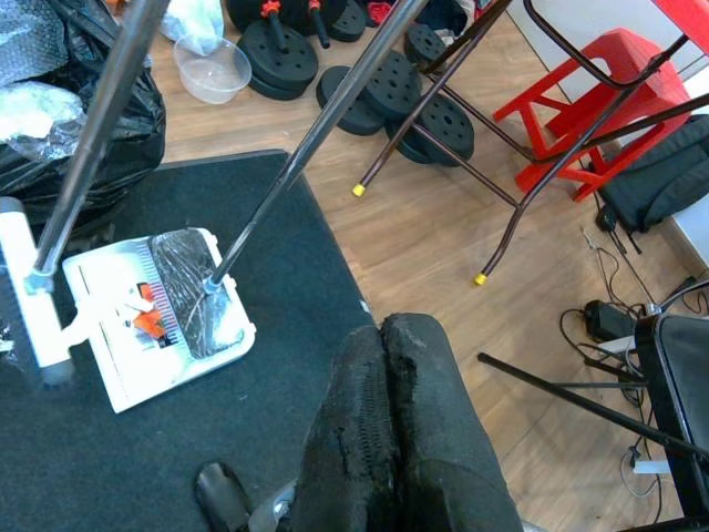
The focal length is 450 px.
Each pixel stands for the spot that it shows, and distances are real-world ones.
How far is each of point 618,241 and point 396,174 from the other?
935 mm

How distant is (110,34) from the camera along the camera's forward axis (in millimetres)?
618

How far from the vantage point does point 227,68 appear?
1018mm

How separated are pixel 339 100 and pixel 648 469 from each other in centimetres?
121.5

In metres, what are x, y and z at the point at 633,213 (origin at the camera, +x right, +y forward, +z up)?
(0.980, 1.618, 0.181)

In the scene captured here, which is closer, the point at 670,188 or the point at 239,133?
the point at 239,133

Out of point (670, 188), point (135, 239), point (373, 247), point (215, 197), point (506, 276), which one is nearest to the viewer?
point (135, 239)

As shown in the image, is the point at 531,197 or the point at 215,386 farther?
the point at 531,197

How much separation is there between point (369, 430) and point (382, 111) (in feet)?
3.901

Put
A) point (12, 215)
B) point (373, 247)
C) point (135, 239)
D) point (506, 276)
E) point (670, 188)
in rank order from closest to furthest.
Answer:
point (12, 215)
point (135, 239)
point (373, 247)
point (506, 276)
point (670, 188)

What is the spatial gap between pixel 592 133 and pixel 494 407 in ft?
2.279

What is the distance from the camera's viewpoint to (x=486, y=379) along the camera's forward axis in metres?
1.051

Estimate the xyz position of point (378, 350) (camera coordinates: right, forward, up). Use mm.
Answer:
(3, 81, -16)

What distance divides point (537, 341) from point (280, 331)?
717mm

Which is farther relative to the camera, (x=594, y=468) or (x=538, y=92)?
(x=538, y=92)

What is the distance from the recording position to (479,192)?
1.313 m

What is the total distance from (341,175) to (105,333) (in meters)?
0.617

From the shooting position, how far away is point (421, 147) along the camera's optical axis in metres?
1.195

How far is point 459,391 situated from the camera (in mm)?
73

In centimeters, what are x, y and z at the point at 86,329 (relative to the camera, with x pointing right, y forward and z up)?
(-40.9, 66.0, -9.9)

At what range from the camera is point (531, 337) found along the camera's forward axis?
1.181m

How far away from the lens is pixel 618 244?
5.191 feet

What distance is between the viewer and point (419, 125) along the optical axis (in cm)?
110.3
